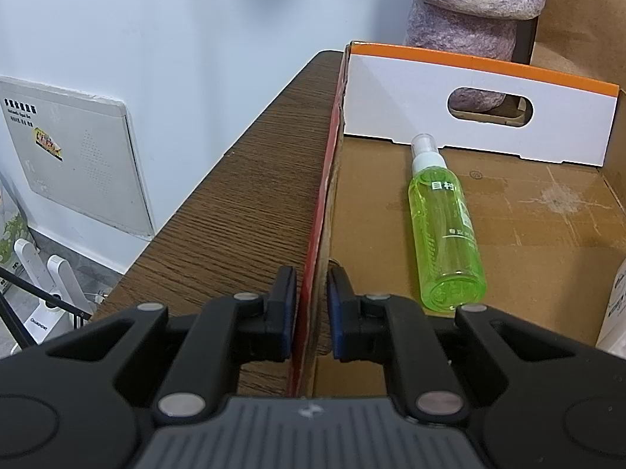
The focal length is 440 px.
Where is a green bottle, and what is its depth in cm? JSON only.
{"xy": [445, 233], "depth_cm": 21.0}
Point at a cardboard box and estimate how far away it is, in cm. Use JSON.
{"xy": [522, 222], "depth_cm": 26.2}
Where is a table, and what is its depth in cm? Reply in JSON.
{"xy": [233, 210], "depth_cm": 26.3}
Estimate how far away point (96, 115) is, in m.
0.713
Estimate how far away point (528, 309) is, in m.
0.207
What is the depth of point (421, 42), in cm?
36.7
